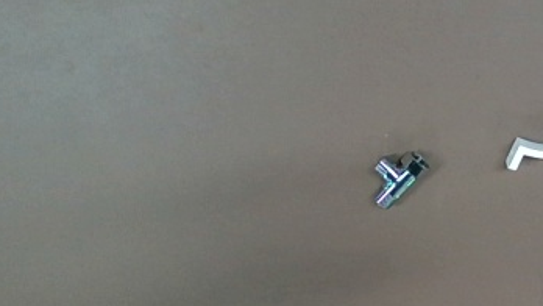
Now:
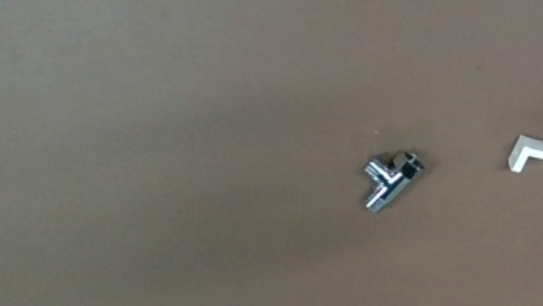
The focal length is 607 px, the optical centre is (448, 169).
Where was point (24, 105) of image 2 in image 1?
[73, 110]
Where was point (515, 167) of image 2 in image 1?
[512, 166]
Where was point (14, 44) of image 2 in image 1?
[69, 56]
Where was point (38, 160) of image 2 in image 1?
[83, 160]
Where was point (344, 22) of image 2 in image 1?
[358, 35]
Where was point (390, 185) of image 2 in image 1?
[398, 182]
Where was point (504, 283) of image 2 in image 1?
[504, 277]
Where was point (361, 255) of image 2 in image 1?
[371, 249]
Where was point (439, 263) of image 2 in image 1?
[443, 257]
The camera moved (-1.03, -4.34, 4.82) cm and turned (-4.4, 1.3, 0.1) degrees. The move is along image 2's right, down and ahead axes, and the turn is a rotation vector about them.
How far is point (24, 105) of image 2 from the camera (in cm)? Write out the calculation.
Match in image 1: (73, 110)
Lens distortion: small
With the camera's turn undone = (73, 110) rotated by (4.4, -1.3, -0.1) degrees = (49, 62)
Disparity in y = 62 − 105 = -43 px
Pixels from centre = 62 − 169 = -107 px
Depth = (focal length × move down − pixels from centre × move ahead) / disparity = (607 × (-4.34) − (-107) × 4.82) / (-43) = (-2634.38 − (-515.74)) / (-43) = -2118.64 / (-43) = 49.3 cm
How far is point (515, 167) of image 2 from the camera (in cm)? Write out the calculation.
Match in image 1: (512, 166)
Lens distortion: small
With the camera's turn undone = (512, 166) rotated by (4.4, -1.3, -0.1) degrees = (498, 119)
Disparity in y = 119 − 167 = -48 px
Pixels from centre = 119 − 169 = -50 px
Depth = (focal length × move down − pixels from centre × move ahead) / disparity = (607 × (-4.34) − (-50) × 4.82) / (-48) = (-2634.38 − (-241)) / (-48) = -2393.38 / (-48) = 49.9 cm
